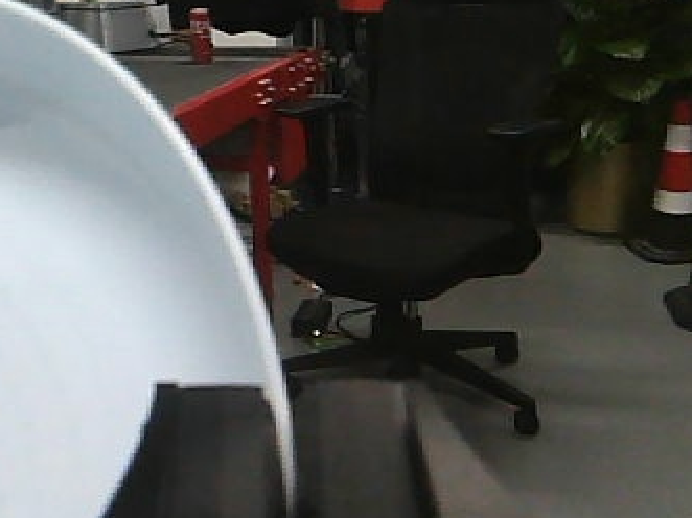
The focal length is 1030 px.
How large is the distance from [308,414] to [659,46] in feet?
10.40

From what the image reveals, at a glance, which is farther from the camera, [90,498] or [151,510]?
[90,498]

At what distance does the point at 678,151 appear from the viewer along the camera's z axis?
312.7 centimetres

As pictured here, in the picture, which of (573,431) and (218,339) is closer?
(218,339)

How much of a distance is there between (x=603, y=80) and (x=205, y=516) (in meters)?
3.15

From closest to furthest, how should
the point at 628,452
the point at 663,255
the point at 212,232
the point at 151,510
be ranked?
the point at 151,510
the point at 212,232
the point at 628,452
the point at 663,255

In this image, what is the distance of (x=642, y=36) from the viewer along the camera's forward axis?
3.02 metres

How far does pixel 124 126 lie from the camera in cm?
15.8

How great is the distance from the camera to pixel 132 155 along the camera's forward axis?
0.528 feet

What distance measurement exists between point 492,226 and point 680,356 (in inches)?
26.60

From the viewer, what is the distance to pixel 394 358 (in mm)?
2396

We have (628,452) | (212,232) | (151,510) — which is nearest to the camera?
(151,510)

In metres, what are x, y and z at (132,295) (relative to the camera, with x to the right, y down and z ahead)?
(-0.034, 0.006, 0.164)

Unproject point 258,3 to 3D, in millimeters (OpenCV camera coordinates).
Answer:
(-226, -665, 2631)

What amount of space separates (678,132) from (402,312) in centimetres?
123.1

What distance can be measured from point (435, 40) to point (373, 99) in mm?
218

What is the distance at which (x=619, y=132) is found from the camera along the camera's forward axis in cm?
314.1

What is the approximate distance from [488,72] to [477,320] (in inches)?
31.32

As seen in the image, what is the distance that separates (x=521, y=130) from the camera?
213.1 cm

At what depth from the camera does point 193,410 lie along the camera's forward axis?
10.6 centimetres

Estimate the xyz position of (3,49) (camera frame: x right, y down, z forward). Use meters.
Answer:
(-0.057, -0.035, 0.167)

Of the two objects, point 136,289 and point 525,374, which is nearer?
point 136,289

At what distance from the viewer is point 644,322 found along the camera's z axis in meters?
2.84
